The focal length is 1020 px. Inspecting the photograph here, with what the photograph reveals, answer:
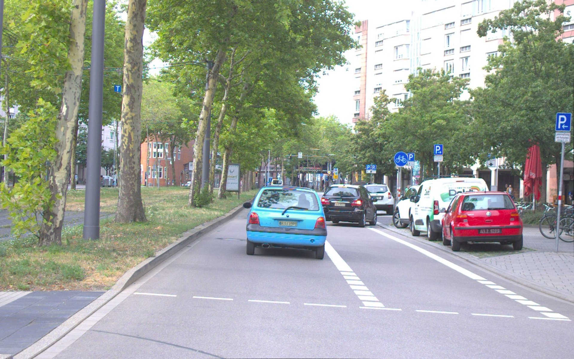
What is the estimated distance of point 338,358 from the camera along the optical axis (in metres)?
9.28

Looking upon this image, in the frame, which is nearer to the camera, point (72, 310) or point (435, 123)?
point (72, 310)

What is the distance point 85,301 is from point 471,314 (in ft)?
15.9

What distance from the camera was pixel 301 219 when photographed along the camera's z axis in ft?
63.5

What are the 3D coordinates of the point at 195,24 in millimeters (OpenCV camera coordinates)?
(-3722, -6226, 42535)

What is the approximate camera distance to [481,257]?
23.2m

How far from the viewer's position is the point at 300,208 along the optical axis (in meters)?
19.5

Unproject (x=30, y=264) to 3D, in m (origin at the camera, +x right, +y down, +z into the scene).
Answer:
(-3.58, 1.24, 14.38)

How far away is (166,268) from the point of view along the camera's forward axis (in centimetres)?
1659

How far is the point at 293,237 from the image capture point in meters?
19.3

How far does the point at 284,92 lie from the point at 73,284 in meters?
61.3

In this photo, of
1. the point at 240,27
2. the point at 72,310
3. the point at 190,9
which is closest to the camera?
the point at 72,310

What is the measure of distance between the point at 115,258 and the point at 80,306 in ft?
15.5

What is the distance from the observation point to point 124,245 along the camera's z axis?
62.3 feet

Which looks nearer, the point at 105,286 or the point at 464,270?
the point at 105,286

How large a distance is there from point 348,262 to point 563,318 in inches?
288

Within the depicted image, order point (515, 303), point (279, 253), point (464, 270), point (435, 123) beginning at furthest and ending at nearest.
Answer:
point (435, 123) > point (279, 253) > point (464, 270) > point (515, 303)

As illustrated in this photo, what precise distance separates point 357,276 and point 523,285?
2914 mm

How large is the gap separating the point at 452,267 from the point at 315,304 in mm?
7752

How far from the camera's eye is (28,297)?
12592mm

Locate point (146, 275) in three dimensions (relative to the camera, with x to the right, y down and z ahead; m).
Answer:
(-1.95, 1.39, 14.37)

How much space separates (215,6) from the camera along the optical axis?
40.5 meters

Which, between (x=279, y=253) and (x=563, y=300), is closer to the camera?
(x=563, y=300)
